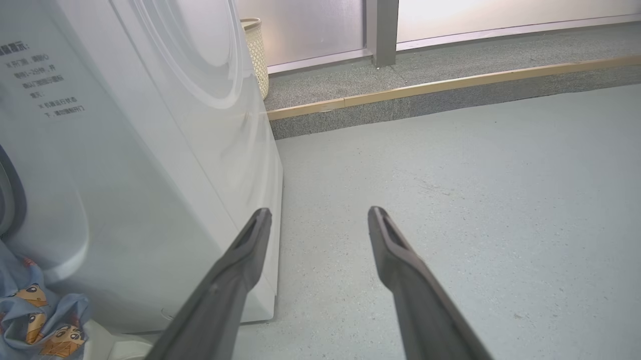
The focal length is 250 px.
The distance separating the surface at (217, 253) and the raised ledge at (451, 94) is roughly 944 mm.
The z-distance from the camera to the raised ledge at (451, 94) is 892 mm.
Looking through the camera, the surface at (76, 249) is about 278 mm away.
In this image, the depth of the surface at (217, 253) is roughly 285 mm.
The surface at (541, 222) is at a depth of 541 mm.
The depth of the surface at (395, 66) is 1009 mm.
